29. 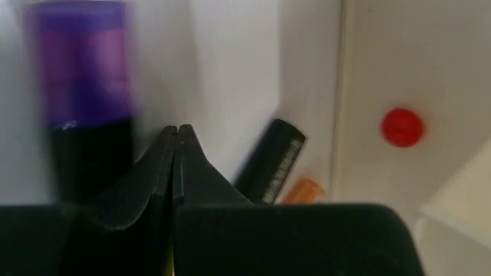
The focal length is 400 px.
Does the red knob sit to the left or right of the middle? right
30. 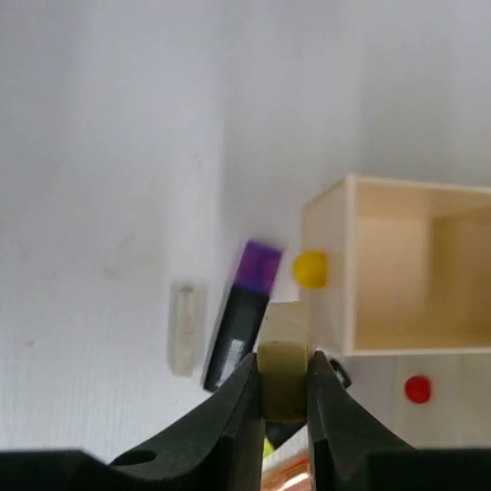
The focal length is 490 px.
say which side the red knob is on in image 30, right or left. right
